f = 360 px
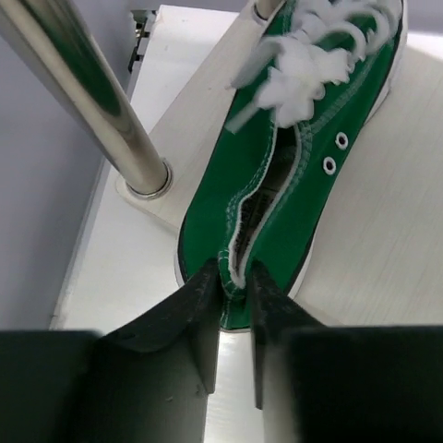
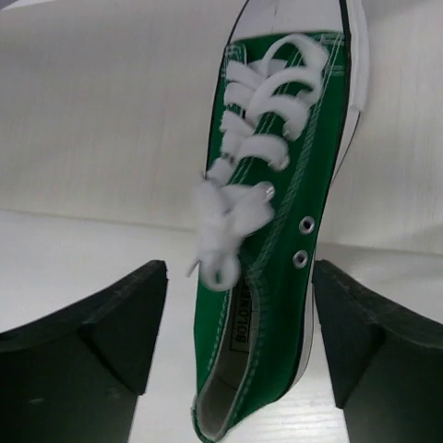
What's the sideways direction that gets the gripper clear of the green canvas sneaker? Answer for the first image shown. left
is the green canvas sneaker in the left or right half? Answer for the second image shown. right
